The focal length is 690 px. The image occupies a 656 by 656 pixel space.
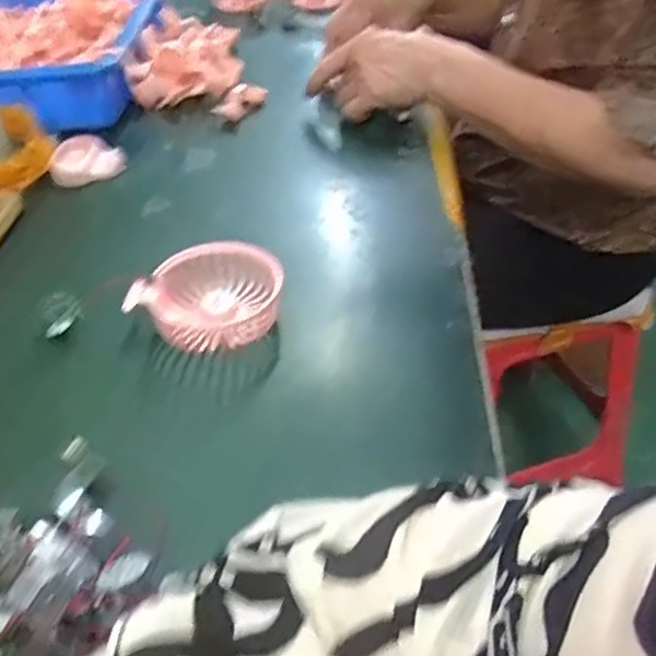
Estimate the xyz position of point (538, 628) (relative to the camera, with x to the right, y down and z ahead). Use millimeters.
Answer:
(55, 79, 184)

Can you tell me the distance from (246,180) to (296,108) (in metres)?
0.100

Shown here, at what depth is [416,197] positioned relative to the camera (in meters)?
0.741

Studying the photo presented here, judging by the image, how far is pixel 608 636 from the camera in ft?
0.576

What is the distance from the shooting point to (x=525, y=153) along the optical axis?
2.132ft

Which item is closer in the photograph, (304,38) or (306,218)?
(306,218)

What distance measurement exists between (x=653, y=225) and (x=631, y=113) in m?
0.198

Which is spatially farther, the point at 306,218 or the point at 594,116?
the point at 306,218

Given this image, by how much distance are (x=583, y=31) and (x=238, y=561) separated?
1.862 ft

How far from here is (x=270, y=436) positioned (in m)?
0.856

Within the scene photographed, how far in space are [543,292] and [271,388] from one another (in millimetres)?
396

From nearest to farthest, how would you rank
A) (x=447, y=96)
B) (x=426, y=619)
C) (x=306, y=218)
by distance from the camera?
(x=426, y=619) → (x=447, y=96) → (x=306, y=218)

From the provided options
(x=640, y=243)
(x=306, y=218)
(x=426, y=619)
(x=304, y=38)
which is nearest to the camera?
(x=426, y=619)

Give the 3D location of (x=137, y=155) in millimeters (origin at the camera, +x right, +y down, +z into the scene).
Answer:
(-187, -169, 669)

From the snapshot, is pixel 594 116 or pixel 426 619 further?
pixel 594 116

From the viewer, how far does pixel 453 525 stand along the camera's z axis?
0.217 m

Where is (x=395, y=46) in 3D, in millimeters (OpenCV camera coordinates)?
(63, -266, 650)

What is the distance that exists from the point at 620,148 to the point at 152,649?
21.32 inches

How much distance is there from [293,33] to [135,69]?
1.030 feet

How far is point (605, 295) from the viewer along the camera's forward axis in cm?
94.1

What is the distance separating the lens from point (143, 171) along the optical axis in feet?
2.128

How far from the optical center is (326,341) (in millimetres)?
848

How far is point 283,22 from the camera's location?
2.961ft
